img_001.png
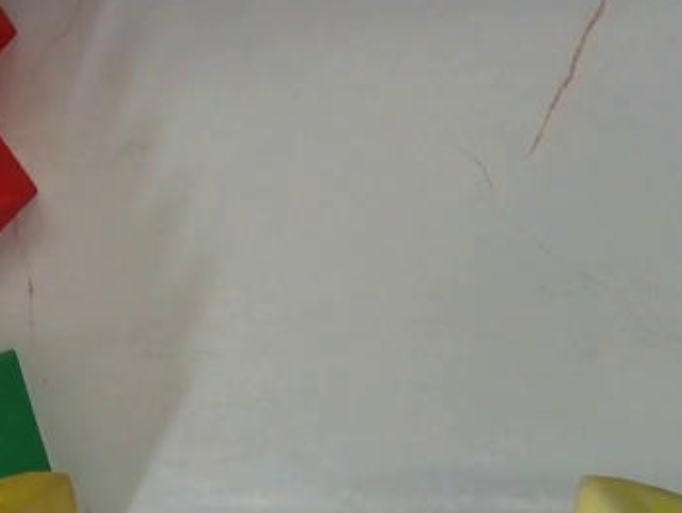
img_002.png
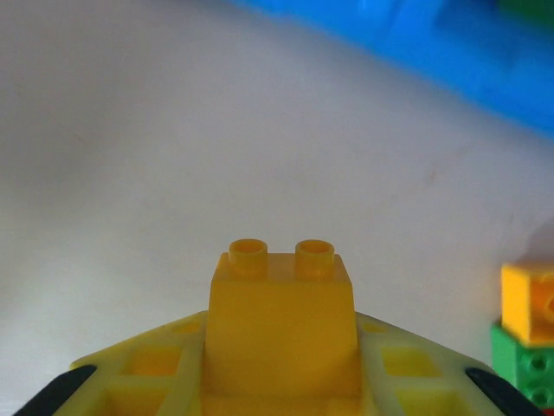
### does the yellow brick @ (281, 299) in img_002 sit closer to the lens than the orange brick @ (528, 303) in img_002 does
Yep.

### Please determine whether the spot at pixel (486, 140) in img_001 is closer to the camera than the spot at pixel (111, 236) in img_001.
Yep.

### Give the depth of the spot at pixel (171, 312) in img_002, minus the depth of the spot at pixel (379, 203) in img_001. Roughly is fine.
3 cm.

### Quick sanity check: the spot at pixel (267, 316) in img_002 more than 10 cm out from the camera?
Nope.

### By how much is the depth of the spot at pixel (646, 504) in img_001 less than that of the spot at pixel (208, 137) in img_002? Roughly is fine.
9 cm.

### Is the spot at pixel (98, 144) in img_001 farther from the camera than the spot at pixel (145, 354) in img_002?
Yep.

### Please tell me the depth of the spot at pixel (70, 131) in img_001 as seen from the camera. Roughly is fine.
17 cm.

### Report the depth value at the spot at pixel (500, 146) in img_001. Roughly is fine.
14 cm.

